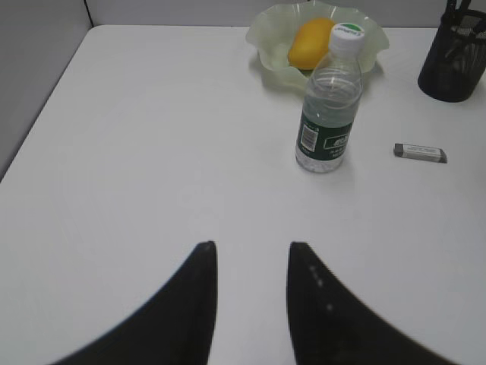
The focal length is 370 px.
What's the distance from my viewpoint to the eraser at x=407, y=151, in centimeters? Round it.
Around 47 cm.
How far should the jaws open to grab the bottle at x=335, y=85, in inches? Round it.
Around 2 in.
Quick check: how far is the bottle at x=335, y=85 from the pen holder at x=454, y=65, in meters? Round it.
Around 0.24 m.
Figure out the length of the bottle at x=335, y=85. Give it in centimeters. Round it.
Around 17 cm.
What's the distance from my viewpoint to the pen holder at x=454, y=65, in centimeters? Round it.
Around 51 cm.
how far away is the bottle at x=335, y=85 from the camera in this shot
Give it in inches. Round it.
Around 15 in.
